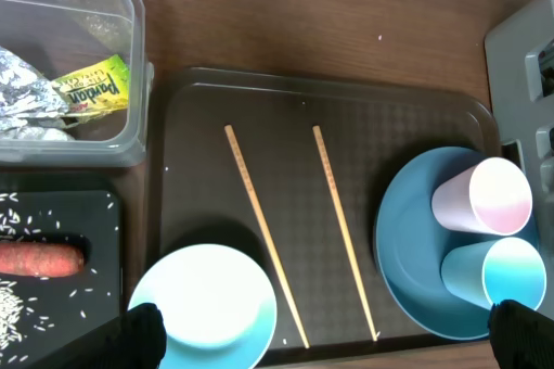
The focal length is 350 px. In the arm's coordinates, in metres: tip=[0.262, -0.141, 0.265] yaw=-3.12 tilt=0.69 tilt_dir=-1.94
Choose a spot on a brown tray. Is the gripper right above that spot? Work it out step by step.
Brown tray: pixel (383, 123)
Spot straight below the gripper: (244, 276)
Error right in the image ≈ 0.154 m
Error up in the image ≈ 0.175 m
Image right, in the arm's axes = (cos(yaw), sin(yaw)) = (cos(-3.12), sin(-3.12)) = (-1.000, -0.022)
Image up, in the arm's axes = (-sin(yaw), cos(yaw)) = (0.022, -1.000)
Move = error right * image right + error up * image up = 0.154 * (-1.000, -0.022) + 0.175 * (0.022, -1.000) = (-0.150, -0.178) m
Goal = tip + move = (0.262, -0.141) + (-0.150, -0.178) = (0.112, -0.319) m
Distance to move = sqrt((-0.150)^2 + (-0.178)^2) = 0.233 m
Lined up (within 0.02 m)? 0.233 >= 0.02, so no
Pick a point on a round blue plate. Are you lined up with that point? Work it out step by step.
Round blue plate: pixel (414, 242)
Spot straight below the gripper: (244, 276)
Error right in the image ≈ 0.191 m
Error up in the image ≈ 0.036 m
Image right, in the arm's axes = (cos(yaw), sin(yaw)) = (cos(-3.12), sin(-3.12)) = (-1.000, -0.022)
Image up, in the arm's axes = (-sin(yaw), cos(yaw)) = (0.022, -1.000)
Move = error right * image right + error up * image up = 0.191 * (-1.000, -0.022) + 0.036 * (0.022, -1.000) = (-0.190, -0.040) m
Goal = tip + move = (0.262, -0.141) + (-0.190, -0.040) = (0.072, -0.181) m
Distance to move = sqrt((-0.190)^2 + (-0.040)^2) = 0.194 m
Lined up (within 0.02 m)? 0.194 >= 0.02, so no
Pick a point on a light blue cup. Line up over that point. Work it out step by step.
Light blue cup: pixel (493, 270)
Spot straight below the gripper: (244, 276)
Error right in the image ≈ 0.256 m
Error up in the image ≈ 0.005 m
Image right, in the arm's axes = (cos(yaw), sin(yaw)) = (cos(-3.12), sin(-3.12)) = (-1.000, -0.022)
Image up, in the arm's axes = (-sin(yaw), cos(yaw)) = (0.022, -1.000)
Move = error right * image right + error up * image up = 0.256 * (-1.000, -0.022) + 0.005 * (0.022, -1.000) = (-0.256, -0.011) m
Goal = tip + move = (0.262, -0.141) + (-0.256, -0.011) = (0.006, -0.152) m
Distance to move = sqrt((-0.256)^2 + (-0.011)^2) = 0.256 m
Already lined up (within 0.02 m)? 0.256 >= 0.02, so no
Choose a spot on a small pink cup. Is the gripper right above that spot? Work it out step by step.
Small pink cup: pixel (481, 200)
Spot straight below the gripper: (244, 276)
Error right in the image ≈ 0.232 m
Error up in the image ≈ 0.077 m
Image right, in the arm's axes = (cos(yaw), sin(yaw)) = (cos(-3.12), sin(-3.12)) = (-1.000, -0.022)
Image up, in the arm's axes = (-sin(yaw), cos(yaw)) = (0.022, -1.000)
Move = error right * image right + error up * image up = 0.232 * (-1.000, -0.022) + 0.077 * (0.022, -1.000) = (-0.230, -0.082) m
Goal = tip + move = (0.262, -0.141) + (-0.230, -0.082) = (0.032, -0.223) m
Distance to move = sqrt((-0.230)^2 + (-0.082)^2) = 0.244 m
Lined up (within 0.02 m)? 0.244 >= 0.02, so no
